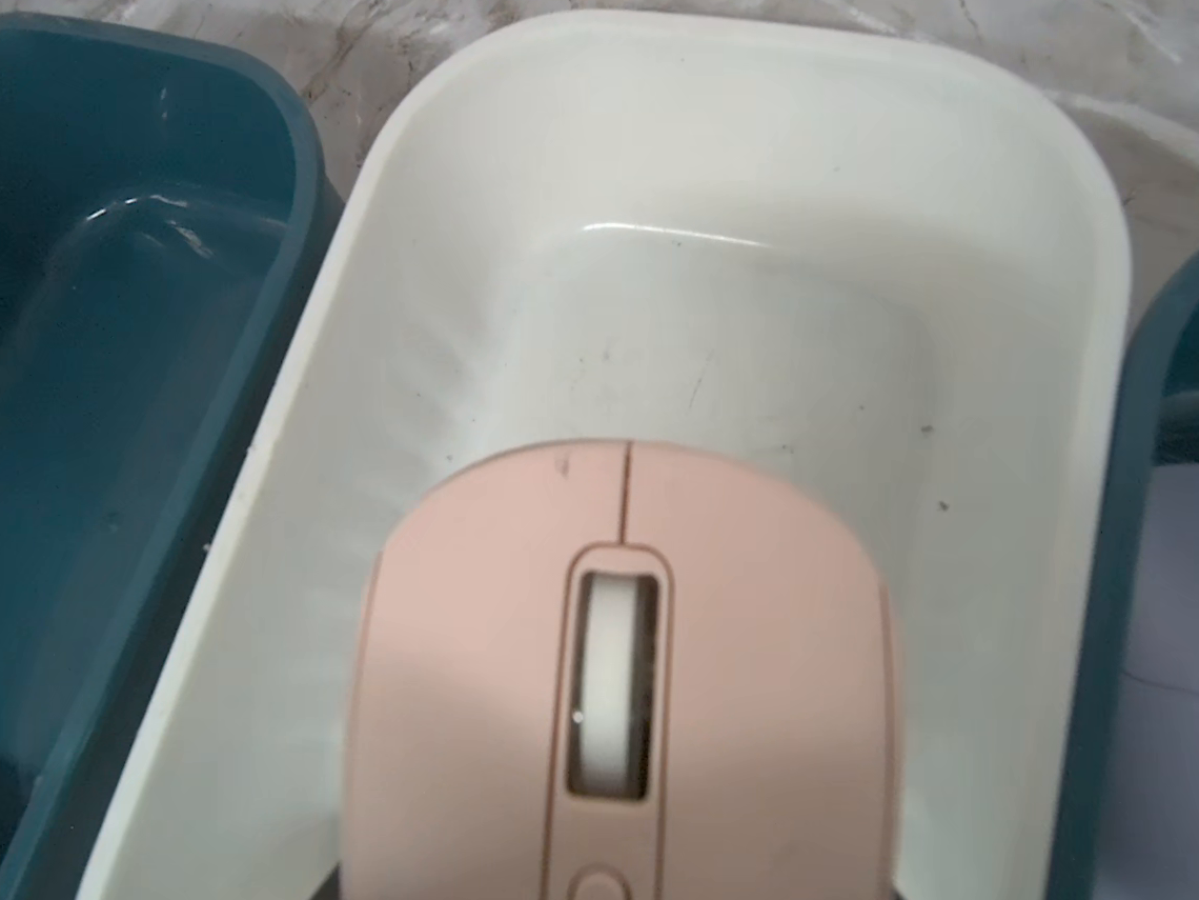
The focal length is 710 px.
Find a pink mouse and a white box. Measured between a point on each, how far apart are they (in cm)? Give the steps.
Pink mouse: at (616, 773), depth ≈ 6.6 cm
White box: at (705, 51), depth ≈ 16.1 cm
Gap in the image plane ≈ 11.8 cm
Depth gap = 16.1 − 6.6 = 9.5 cm
Straight-line distance = √(gap in the image plane² + depth gap²) = √(11.8² + 9.5²) = 15.1 cm
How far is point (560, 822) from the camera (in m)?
0.066
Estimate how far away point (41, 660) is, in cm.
22.2
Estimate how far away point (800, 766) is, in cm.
6.7
